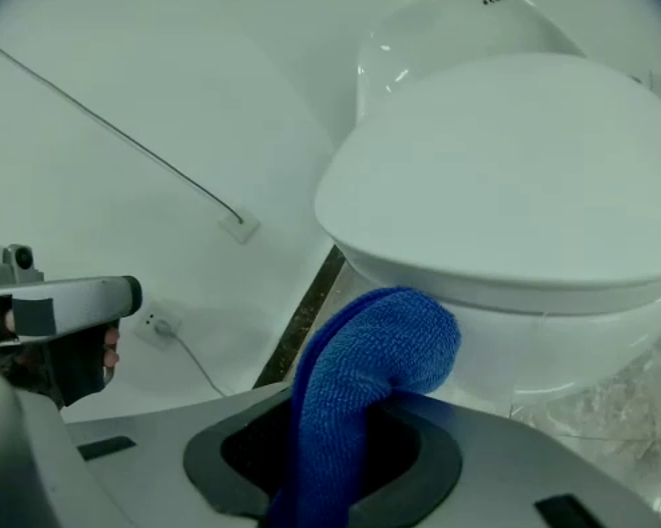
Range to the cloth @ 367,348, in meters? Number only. 0.076
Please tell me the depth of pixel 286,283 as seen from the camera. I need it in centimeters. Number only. 65.0
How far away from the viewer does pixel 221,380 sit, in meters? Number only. 0.465
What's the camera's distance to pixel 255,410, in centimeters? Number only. 6.4
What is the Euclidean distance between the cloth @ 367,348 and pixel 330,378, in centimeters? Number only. 1.9
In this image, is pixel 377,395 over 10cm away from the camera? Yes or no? No
